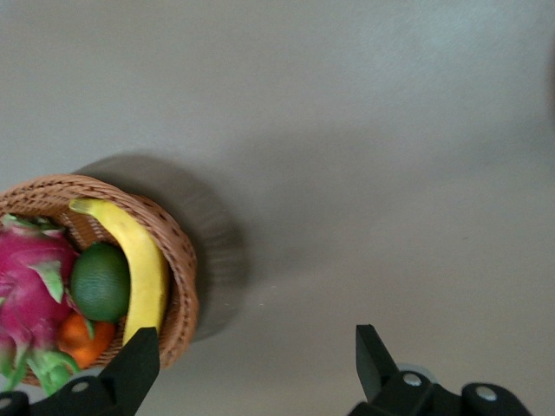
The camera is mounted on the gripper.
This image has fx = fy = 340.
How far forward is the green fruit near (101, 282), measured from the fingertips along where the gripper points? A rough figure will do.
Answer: 18 centimetres
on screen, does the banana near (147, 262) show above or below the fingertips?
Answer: above
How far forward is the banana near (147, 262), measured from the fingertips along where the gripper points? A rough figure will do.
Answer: 18 centimetres
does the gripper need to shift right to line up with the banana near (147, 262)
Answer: no
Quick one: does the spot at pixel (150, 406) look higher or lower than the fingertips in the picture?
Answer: lower
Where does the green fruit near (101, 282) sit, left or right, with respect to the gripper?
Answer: left
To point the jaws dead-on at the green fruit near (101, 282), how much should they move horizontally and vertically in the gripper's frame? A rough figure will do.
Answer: left 17 centimetres and down 4 centimetres
